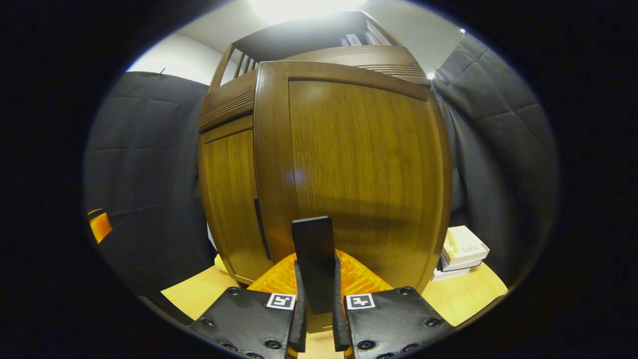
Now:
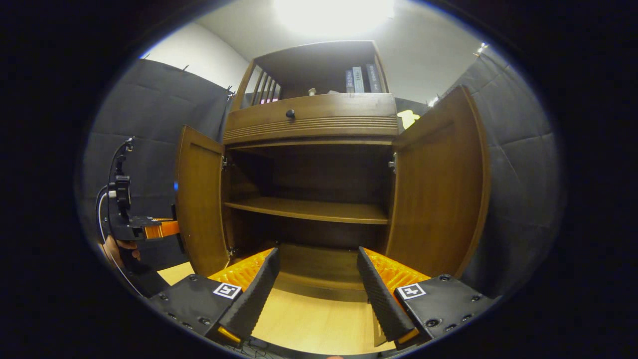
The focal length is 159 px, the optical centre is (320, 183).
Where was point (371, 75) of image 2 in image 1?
[369, 39]
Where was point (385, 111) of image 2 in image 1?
[403, 60]
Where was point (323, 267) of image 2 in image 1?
hidden
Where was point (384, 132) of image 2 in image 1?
[410, 81]
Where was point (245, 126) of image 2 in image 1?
[221, 103]
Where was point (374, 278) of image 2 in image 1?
on the gripper
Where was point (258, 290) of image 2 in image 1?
on the gripper
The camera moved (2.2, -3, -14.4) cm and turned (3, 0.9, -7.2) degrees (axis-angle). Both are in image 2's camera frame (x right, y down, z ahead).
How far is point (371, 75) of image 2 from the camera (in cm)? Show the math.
Match in image 1: (369, 39)
Lens distortion: too large to triangulate
Depth ≈ 48.5 cm
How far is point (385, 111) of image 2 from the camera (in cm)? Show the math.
Match in image 1: (403, 60)
Lens distortion: too large to triangulate
Depth ≈ 34.9 cm
